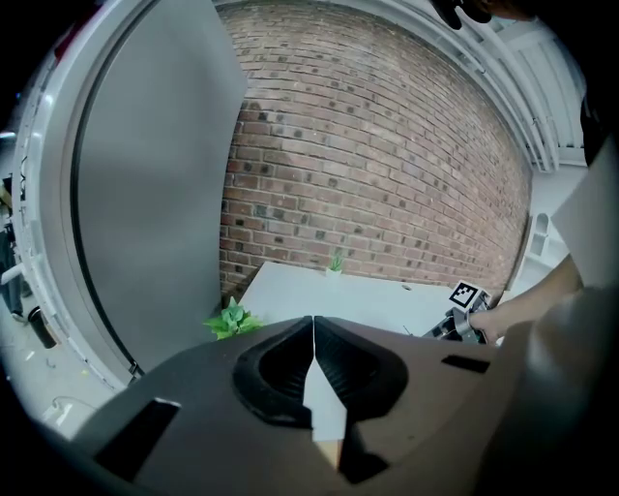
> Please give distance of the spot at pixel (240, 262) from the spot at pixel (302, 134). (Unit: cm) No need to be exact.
about 63 cm
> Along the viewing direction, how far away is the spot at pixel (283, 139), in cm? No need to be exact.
about 51 cm
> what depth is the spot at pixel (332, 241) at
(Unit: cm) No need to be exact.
about 66 cm
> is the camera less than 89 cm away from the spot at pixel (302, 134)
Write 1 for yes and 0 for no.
1
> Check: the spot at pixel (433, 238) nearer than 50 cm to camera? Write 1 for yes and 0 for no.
0
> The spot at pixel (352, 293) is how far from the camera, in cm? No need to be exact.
about 55 cm
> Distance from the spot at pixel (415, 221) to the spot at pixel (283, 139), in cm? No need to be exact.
about 73 cm
